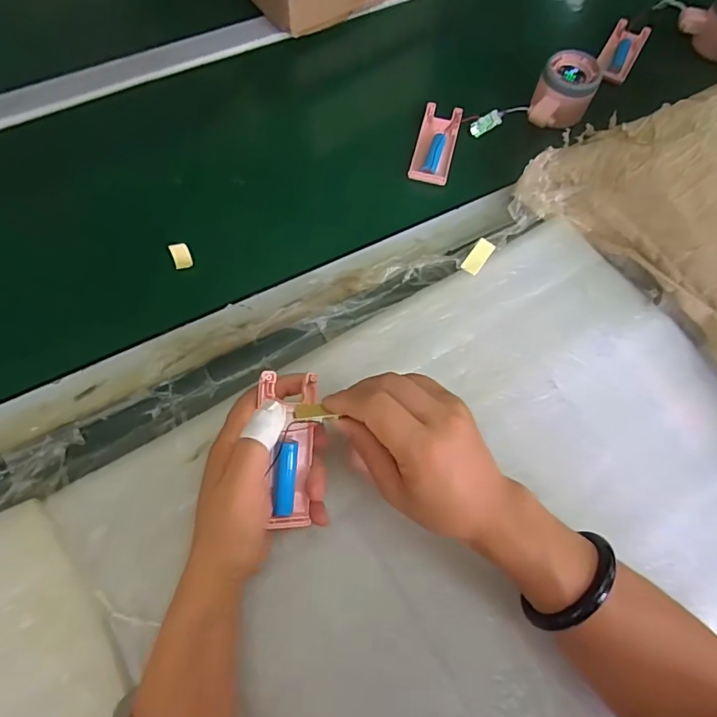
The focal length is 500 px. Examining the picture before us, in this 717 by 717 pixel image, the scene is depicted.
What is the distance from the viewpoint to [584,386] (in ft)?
1.357

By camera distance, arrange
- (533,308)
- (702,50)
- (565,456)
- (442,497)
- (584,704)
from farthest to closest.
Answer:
1. (702,50)
2. (533,308)
3. (565,456)
4. (584,704)
5. (442,497)

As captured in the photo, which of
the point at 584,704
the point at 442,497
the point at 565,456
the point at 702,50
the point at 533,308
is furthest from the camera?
the point at 702,50

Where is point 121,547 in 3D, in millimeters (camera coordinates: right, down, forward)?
(-169, 135, 357)

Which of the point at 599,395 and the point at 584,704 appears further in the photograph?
the point at 599,395

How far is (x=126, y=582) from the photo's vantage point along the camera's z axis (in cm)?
34.9

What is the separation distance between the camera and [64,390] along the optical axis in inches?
16.05

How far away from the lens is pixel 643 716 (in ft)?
0.970

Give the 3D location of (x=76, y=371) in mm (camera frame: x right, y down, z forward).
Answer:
(-233, 11, 413)

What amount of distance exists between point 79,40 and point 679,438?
0.971 m

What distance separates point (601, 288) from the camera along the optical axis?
0.442 m

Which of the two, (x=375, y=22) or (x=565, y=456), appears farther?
(x=375, y=22)

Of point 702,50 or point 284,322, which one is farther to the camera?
point 702,50

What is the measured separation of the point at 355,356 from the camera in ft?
1.374

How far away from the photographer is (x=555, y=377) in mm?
419

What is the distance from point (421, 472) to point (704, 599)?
0.829 ft

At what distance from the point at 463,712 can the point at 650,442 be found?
0.242m

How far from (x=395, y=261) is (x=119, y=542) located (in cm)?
32.0

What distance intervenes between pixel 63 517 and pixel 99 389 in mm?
100

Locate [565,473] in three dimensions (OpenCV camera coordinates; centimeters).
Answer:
(16.1, 9.0, 38.8)

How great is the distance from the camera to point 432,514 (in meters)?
0.288

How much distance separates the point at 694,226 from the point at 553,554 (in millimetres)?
278

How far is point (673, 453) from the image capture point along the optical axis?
0.394 metres
